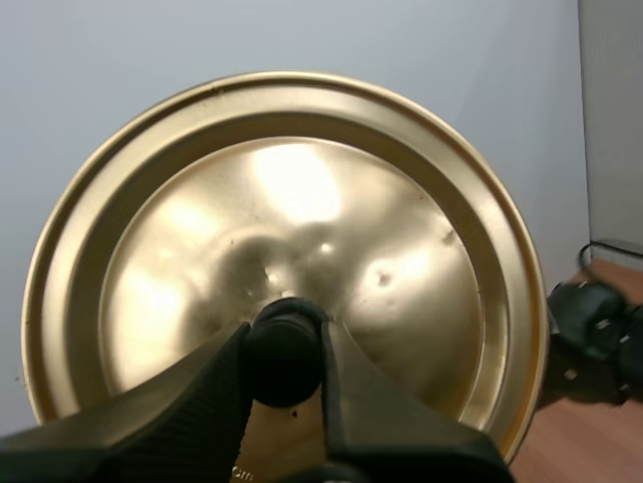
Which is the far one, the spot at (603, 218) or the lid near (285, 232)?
the spot at (603, 218)

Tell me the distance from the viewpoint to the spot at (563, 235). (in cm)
73.5 cm

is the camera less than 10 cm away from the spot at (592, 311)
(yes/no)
no

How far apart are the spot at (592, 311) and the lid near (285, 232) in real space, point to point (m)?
0.209 m

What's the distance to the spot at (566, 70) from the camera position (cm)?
60.5 cm

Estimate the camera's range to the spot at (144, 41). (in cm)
33.2 cm

